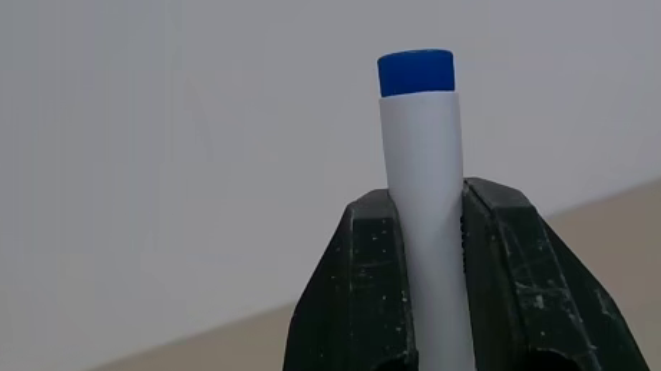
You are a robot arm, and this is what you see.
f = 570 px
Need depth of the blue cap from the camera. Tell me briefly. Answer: Roughly 9.2 centimeters from the viewpoint.
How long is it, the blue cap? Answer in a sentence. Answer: I'd say 1.3 centimeters.
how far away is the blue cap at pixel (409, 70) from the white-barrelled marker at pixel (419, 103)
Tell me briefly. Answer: Around 0.6 centimeters, point to point.
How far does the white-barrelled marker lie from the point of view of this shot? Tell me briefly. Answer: Depth: 9.0 centimeters.
